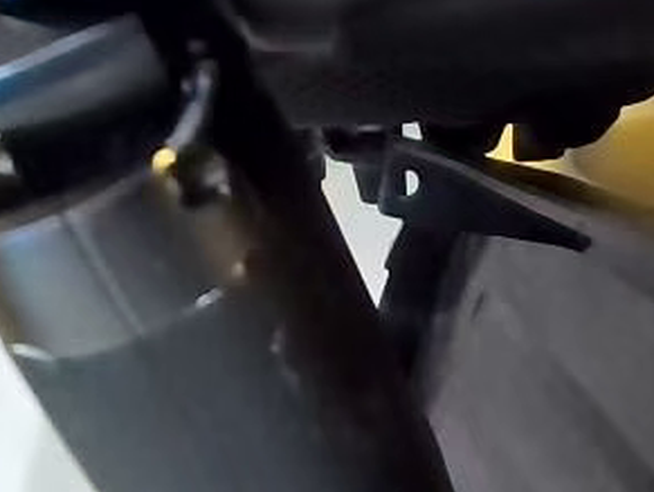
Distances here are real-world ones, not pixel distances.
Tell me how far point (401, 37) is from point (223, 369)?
0.033m

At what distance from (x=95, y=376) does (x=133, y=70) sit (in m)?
0.025

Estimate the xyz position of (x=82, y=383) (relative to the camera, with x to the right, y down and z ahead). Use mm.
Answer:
(-21, 12, 58)

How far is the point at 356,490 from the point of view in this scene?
0.064 m

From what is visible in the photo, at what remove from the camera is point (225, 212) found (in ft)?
0.187

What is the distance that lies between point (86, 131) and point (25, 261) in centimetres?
1.3

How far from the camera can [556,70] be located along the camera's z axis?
0.068m

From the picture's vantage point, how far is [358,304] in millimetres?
69

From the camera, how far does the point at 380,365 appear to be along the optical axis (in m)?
0.069

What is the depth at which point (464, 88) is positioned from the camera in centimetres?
7.1

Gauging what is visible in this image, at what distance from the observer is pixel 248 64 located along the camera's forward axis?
0.214 feet

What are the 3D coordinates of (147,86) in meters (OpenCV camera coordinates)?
(-0.015, -0.013, 0.060)

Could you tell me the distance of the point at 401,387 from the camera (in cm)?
7.2

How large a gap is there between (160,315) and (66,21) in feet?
0.082

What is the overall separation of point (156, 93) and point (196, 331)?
0.020 m

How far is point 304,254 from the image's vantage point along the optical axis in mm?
63

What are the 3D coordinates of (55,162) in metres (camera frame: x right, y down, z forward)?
(-0.023, -0.007, 0.062)
